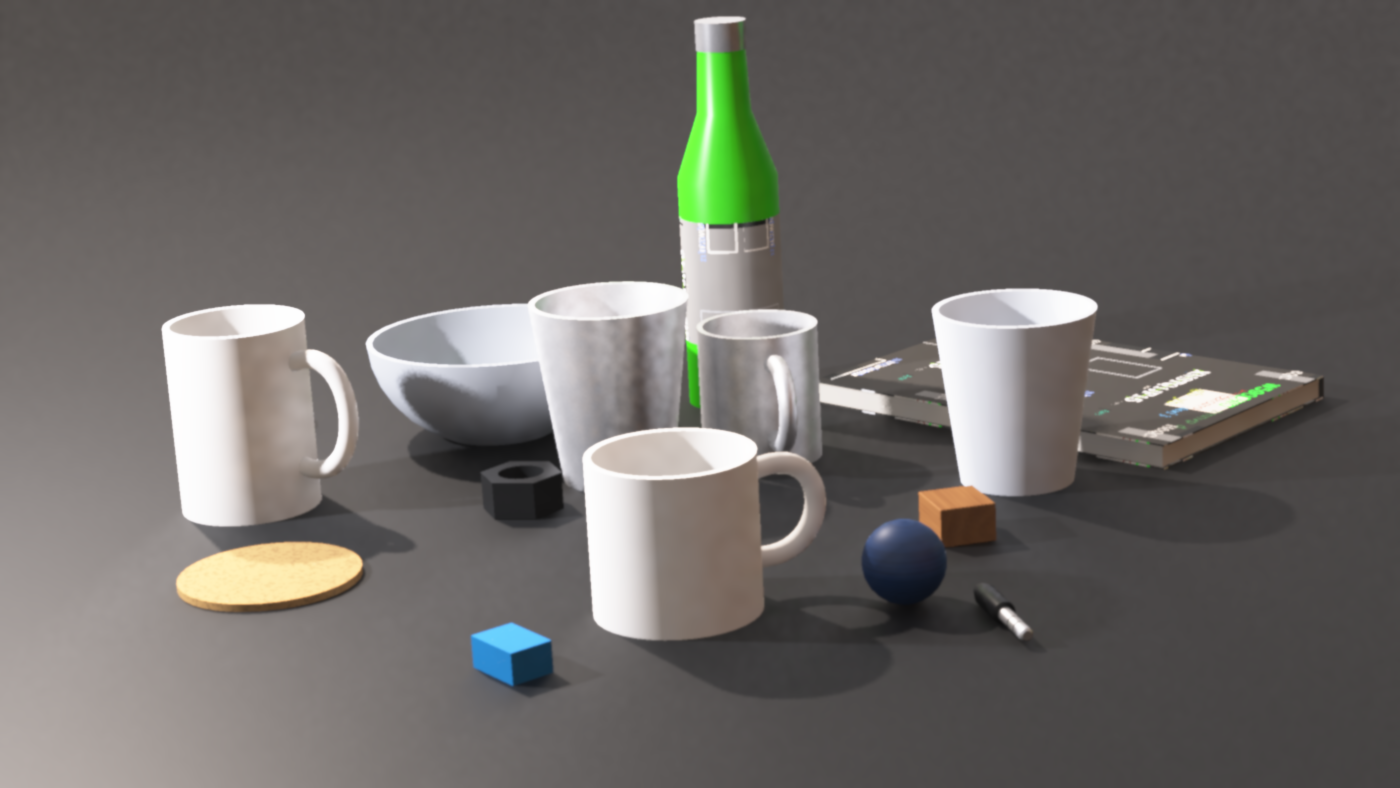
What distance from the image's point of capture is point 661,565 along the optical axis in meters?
1.120

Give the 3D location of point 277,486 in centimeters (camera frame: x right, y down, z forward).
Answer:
(-22.6, 4.9, 132.7)

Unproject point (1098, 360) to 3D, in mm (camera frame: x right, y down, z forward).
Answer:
(242, -20, 1509)

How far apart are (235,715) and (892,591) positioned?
30.1 cm

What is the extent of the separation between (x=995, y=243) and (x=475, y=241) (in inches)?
16.77

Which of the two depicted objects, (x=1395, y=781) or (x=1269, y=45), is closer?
(x=1395, y=781)

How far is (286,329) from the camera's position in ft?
4.317

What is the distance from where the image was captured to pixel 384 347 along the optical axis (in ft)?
4.877

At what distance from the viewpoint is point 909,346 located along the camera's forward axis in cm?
162.2

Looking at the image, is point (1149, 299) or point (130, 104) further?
point (130, 104)

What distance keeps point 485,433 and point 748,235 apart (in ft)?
0.640

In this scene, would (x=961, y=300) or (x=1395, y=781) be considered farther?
(x=961, y=300)

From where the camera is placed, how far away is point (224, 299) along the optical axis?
186.5 centimetres

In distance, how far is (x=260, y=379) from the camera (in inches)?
51.56

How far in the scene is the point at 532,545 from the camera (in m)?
1.269

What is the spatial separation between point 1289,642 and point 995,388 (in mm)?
251

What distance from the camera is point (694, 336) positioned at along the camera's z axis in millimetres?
1493
